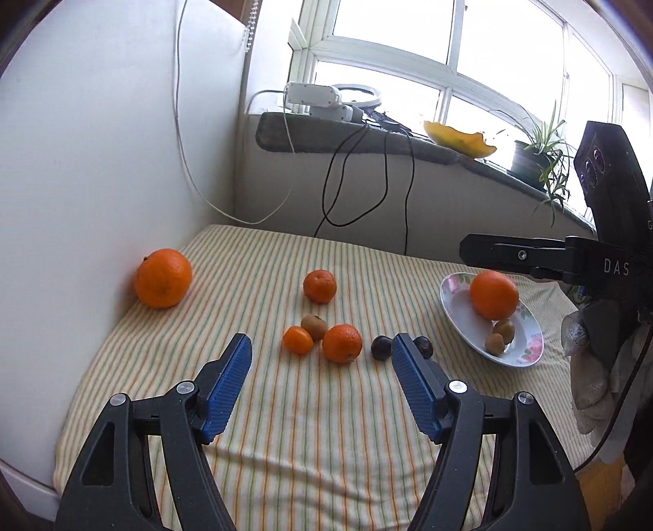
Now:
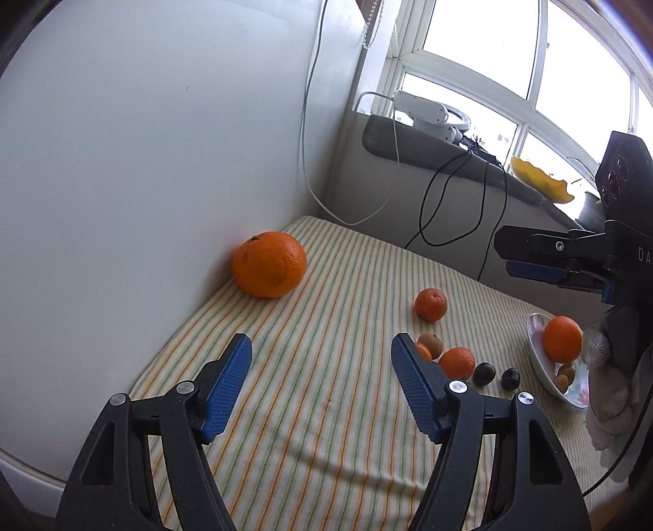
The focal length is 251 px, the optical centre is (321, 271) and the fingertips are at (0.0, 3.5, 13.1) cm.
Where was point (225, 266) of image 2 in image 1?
[130, 286]
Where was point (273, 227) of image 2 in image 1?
[174, 243]
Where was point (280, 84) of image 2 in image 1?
[142, 121]
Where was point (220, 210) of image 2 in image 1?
[111, 242]
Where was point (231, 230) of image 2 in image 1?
[126, 255]
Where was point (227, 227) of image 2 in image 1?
[122, 254]
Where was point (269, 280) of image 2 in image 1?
[156, 292]
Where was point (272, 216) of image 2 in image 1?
[168, 233]
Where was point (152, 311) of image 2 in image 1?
[74, 334]
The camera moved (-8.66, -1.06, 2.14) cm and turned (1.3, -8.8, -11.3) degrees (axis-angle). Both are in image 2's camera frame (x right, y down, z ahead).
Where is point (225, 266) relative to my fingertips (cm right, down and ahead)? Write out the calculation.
In image 1: (130, 286)
Lens distortion: too large to triangulate
Depth by eye ≈ 23.6 cm
Right of the camera ≈ -9.5 cm
Down from the camera ≈ -0.5 cm
Offset = (right, down, depth) − fingertips = (-9.5, -0.5, 23.6) − (0.0, 3.5, 13.1) = (-9.5, -4.0, 10.5) cm
Is that point where the fingertips would close? no
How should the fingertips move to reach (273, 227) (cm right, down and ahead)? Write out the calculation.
In image 1: (174, 243)
Lens distortion: too large to triangulate
Depth by eye ≈ 32.5 cm
Right of the camera ≈ -6.3 cm
Down from the camera ≈ -5.9 cm
Offset = (right, down, depth) − fingertips = (-6.3, -5.9, 32.5) − (0.0, 3.5, 13.1) = (-6.3, -9.4, 19.4) cm
Is that point where the fingertips would close? no
